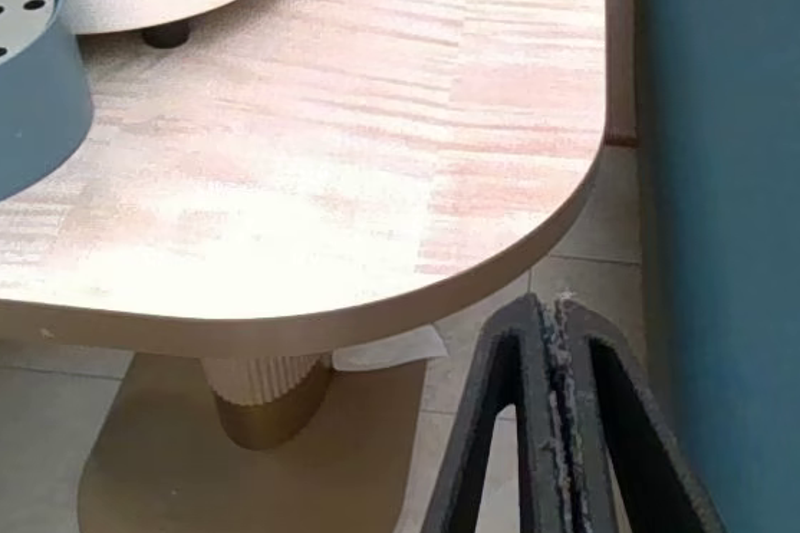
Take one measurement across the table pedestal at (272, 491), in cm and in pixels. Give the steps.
True size ≈ 38.4 cm
Opposite edges: (79, 490), (404, 493)
Size in the image = √((404 − 79)² + (493 − 490)²) = 325 px
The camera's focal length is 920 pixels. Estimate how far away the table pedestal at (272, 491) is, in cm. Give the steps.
Depth = focal length × true size ÷ size in the image = 920 × 38.4 ÷ 325 = 108.7 cm
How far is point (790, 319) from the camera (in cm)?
71.6
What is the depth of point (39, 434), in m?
1.15
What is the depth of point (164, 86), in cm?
39.6
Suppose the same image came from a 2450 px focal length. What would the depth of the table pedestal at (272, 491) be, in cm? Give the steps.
Depth = focal length × true size ÷ size in the image = 2450 × 38.4 ÷ 325 = 289.5 cm
